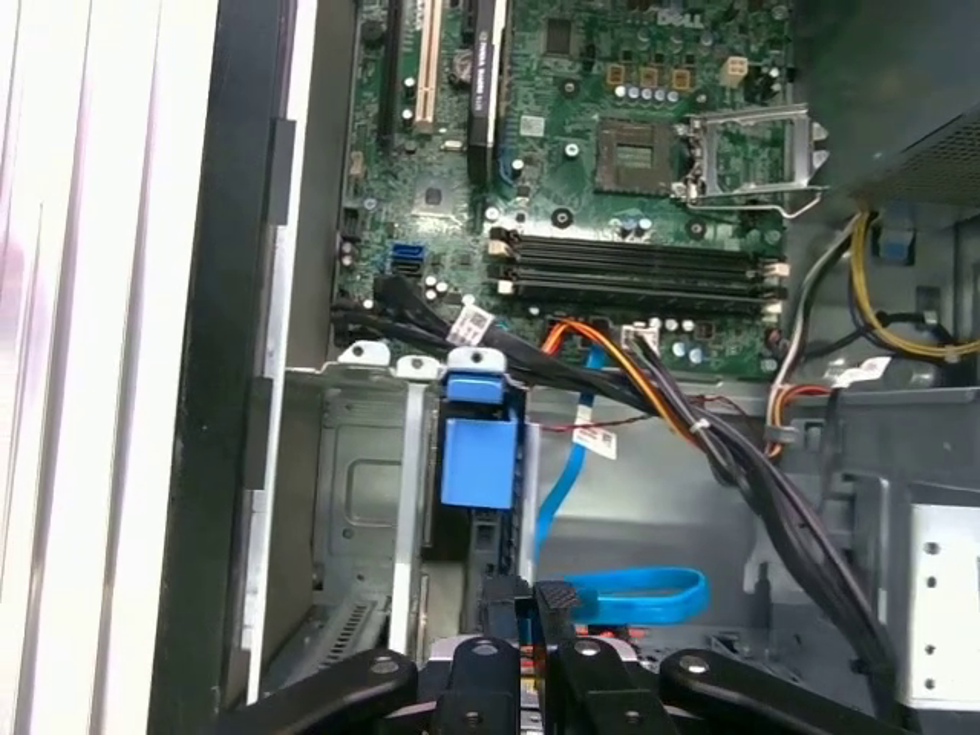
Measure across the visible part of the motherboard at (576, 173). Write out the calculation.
True size ~ 22.7 cm
Endpoints: (350, 152), (772, 192)
Size in pixels = sqrt((772 - 350)**2 + (192 - 152)**2) = 424 px
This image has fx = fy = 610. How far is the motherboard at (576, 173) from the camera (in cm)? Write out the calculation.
Distance = focal length * true size / size in pixels = 610 * 22.7 / 424 = 32.7 cm
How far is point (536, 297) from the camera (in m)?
0.32
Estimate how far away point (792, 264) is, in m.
0.34
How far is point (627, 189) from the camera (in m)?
0.33
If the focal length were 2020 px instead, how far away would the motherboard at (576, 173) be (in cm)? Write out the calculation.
Distance = focal length * true size / size in pixels = 2020 * 22.7 / 424 = 108.1 cm
